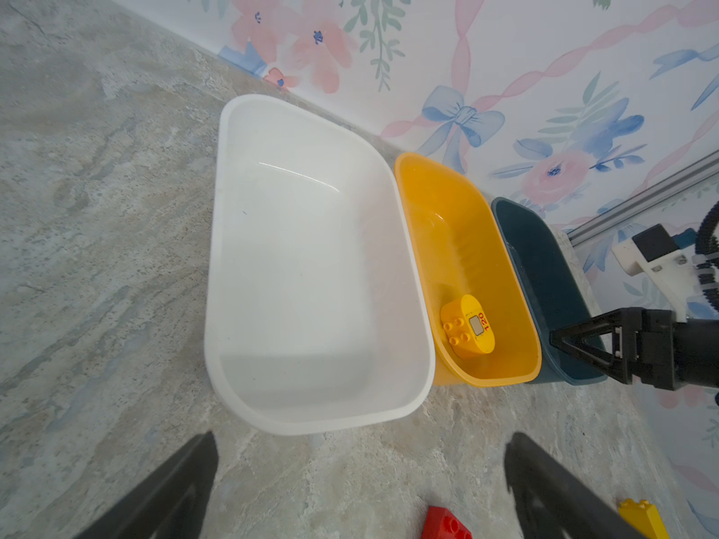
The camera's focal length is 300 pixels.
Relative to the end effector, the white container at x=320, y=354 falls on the left.
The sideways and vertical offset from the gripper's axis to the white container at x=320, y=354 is 0.030 meters left and 0.080 meters down.
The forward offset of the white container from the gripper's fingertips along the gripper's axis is 0.138 meters.
